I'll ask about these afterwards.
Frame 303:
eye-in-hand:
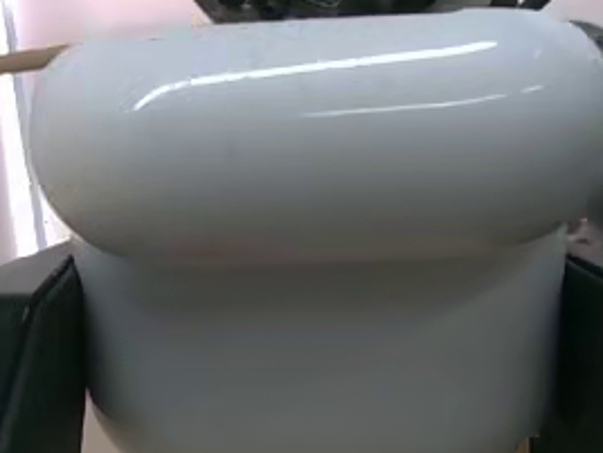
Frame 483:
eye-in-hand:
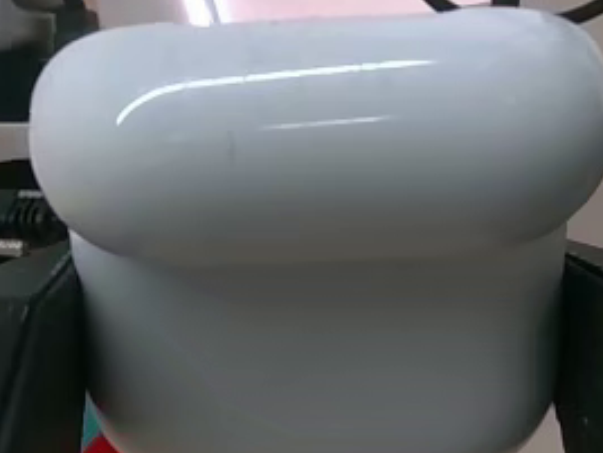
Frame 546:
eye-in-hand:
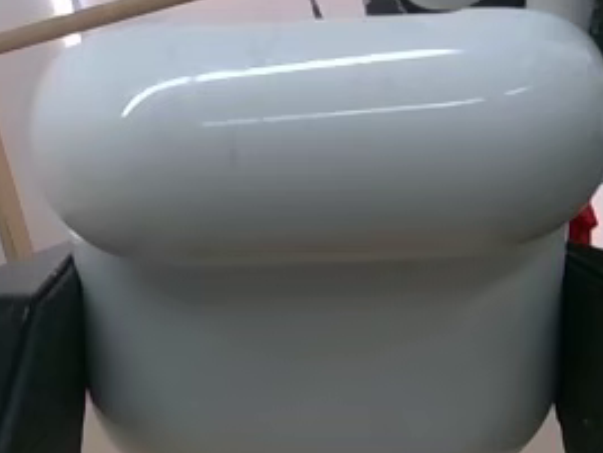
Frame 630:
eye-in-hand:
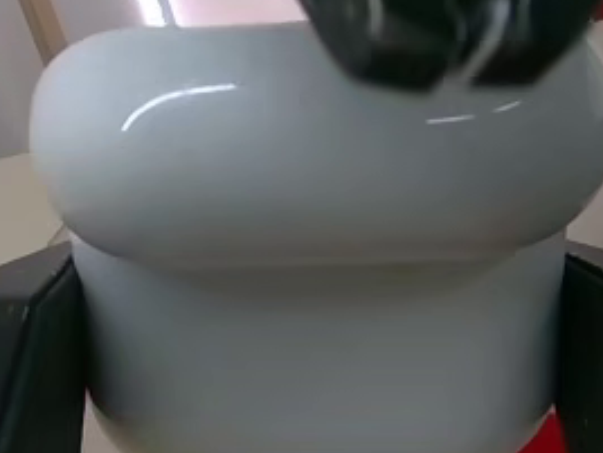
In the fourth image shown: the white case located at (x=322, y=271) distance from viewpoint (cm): 8.1
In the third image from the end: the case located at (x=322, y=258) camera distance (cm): 8.0
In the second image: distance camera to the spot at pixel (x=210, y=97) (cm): 7.4
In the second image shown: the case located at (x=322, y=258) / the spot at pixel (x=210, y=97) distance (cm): 1.8
